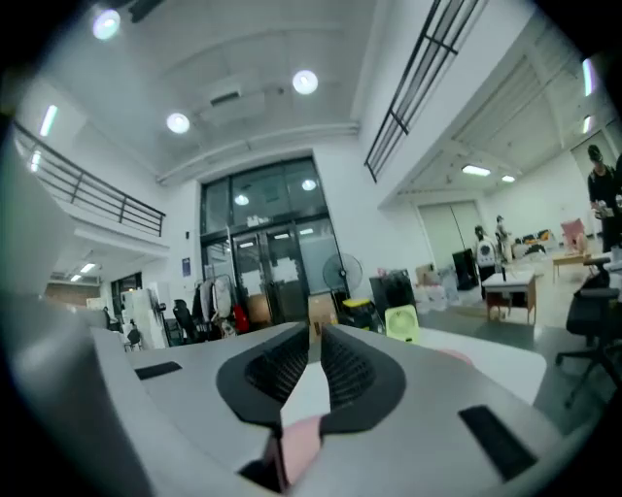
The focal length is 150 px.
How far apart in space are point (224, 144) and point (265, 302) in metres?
5.338

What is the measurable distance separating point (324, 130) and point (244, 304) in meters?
5.758

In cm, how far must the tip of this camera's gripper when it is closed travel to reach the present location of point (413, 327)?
74.6

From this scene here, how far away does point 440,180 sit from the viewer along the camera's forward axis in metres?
3.305

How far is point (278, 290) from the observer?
377.7 centimetres

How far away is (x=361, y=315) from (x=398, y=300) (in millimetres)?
888

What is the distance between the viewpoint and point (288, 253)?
155.29 inches

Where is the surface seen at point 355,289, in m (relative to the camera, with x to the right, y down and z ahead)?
(0.995, 0.940, 3.530)

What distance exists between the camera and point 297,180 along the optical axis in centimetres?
441.8

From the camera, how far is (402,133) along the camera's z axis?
91.53 inches

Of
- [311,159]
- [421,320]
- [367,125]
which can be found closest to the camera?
[421,320]

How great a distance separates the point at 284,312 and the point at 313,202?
3.215 metres

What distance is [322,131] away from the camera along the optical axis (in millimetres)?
3960

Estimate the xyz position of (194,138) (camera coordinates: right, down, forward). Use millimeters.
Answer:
(-3880, -3678, 3284)

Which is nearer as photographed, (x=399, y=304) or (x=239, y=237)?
(x=399, y=304)

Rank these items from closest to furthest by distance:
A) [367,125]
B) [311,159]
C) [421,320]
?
[421,320] < [367,125] < [311,159]

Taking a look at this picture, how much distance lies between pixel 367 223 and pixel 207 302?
4555 mm

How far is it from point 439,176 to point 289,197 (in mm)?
4394

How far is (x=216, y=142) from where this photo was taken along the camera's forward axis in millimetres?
3851

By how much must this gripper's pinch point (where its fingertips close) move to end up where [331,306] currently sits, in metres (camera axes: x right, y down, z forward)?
(0.369, 1.110, 2.932)

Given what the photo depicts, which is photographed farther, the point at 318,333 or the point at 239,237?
the point at 239,237

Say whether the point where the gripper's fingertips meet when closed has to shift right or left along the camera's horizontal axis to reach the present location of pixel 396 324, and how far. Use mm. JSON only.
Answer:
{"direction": "right", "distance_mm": 405}

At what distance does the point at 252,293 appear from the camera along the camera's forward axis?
3748 millimetres

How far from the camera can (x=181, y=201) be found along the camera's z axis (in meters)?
3.807

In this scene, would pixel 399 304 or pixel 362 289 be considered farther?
pixel 362 289

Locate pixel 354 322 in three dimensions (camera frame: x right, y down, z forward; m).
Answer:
(0.743, 1.344, 2.598)

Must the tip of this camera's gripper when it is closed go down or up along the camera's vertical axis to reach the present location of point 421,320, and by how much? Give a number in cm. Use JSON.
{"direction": "down", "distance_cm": 130.0}
